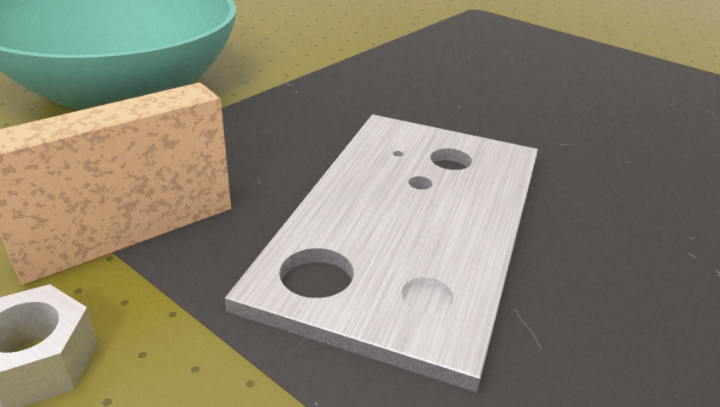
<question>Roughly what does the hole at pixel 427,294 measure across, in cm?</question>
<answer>2.2 centimeters</answer>
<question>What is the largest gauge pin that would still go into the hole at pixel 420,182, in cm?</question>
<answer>1.3 centimeters</answer>
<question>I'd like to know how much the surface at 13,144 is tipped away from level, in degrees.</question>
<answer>2°</answer>
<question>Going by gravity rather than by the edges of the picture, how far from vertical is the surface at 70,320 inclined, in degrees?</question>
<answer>90°</answer>
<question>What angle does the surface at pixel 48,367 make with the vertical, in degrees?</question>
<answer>0°</answer>
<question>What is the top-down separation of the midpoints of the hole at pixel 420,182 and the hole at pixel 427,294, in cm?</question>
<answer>8.8 centimeters</answer>
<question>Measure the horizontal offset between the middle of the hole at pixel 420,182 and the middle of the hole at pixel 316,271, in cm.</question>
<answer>9.2 centimeters</answer>
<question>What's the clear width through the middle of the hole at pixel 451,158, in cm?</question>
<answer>2.5 centimeters</answer>
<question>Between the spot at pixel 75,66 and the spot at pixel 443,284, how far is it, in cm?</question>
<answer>24.1 centimeters</answer>
